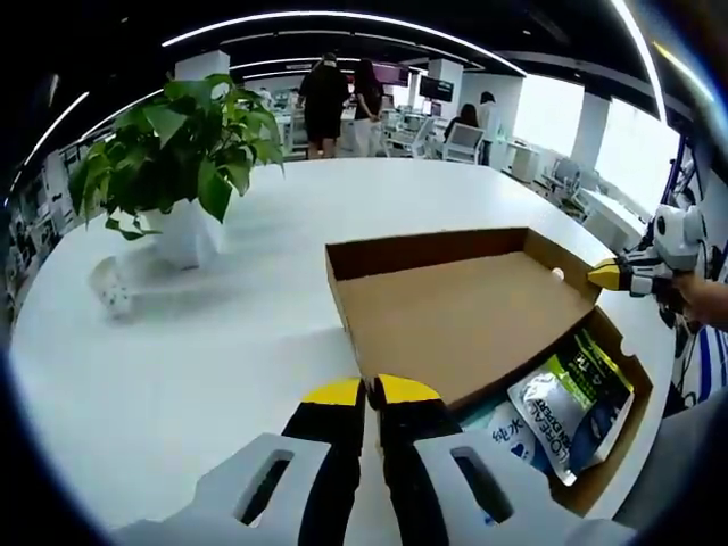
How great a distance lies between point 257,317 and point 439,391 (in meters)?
0.23

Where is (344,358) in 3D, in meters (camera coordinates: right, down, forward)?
(-0.030, 0.094, 0.247)

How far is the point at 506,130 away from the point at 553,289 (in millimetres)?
6117

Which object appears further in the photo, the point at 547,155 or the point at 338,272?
the point at 547,155

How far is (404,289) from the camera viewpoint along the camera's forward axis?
23.0 cm

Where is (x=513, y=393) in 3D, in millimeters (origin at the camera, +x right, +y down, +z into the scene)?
(120, 104, 160)

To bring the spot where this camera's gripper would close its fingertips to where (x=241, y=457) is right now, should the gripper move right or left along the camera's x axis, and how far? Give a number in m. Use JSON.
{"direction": "left", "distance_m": 0.035}

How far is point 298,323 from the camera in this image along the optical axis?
0.28 meters

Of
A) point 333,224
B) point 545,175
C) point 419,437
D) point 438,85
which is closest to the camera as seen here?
point 419,437

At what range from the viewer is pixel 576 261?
23.3cm

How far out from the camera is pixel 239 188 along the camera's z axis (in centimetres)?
28.2

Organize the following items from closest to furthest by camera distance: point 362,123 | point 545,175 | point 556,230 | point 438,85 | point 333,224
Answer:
point 333,224 < point 556,230 < point 362,123 < point 438,85 < point 545,175

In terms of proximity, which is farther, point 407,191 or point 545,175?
point 545,175

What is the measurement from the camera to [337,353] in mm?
251

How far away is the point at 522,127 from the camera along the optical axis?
398.6 cm

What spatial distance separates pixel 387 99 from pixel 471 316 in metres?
3.62

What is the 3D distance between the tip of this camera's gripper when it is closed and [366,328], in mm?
65

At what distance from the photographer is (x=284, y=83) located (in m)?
4.60

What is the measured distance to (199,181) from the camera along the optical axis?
19.4 centimetres

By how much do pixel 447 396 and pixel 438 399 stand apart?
61mm

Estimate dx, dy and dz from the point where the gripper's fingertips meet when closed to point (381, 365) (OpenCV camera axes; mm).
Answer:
(9, 15, 35)

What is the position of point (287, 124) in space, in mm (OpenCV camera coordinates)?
(-1061, -1828, 2467)

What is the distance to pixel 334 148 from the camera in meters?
2.51

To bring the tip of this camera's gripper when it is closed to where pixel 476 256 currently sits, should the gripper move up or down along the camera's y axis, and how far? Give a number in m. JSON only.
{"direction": "up", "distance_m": 0.069}

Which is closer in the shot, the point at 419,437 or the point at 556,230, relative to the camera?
the point at 419,437

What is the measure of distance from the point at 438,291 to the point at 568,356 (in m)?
0.17

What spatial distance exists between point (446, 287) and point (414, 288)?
0.110 ft
